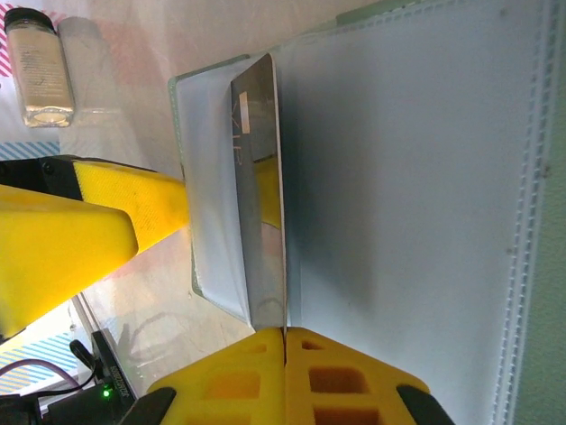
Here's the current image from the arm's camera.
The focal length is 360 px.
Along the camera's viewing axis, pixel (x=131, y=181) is 0.164 m out.
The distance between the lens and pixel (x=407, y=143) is 0.076 m.
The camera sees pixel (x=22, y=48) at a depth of 0.327 m.
